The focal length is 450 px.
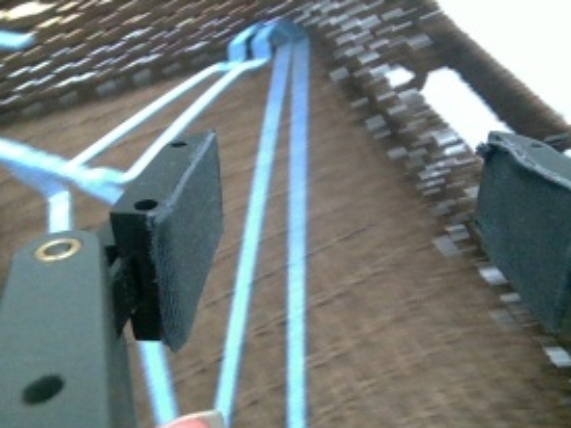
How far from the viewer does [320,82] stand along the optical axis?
33.8 cm

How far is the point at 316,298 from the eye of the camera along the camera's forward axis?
0.248 m

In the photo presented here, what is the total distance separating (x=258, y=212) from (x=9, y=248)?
0.134 meters

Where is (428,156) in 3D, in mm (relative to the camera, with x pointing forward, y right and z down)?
(266, 87, -35)

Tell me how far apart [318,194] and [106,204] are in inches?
4.96

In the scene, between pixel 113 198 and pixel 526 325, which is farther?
pixel 113 198

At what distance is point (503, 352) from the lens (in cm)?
23.6

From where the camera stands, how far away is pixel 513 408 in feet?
0.725

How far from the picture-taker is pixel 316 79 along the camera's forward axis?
33.9 cm

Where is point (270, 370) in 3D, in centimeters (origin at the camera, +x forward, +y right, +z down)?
(22.7, -0.7, 7.8)

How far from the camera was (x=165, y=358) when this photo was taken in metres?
0.227

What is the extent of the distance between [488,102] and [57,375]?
216 millimetres

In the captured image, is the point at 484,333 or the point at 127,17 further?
the point at 127,17

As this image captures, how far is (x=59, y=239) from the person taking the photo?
0.261 feet

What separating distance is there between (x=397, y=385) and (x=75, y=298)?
7.69 inches

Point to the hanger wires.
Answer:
(297, 163)

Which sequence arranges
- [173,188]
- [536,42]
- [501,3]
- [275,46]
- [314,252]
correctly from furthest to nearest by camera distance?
[501,3] > [536,42] > [275,46] > [314,252] > [173,188]

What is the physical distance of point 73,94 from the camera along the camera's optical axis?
31.6 centimetres
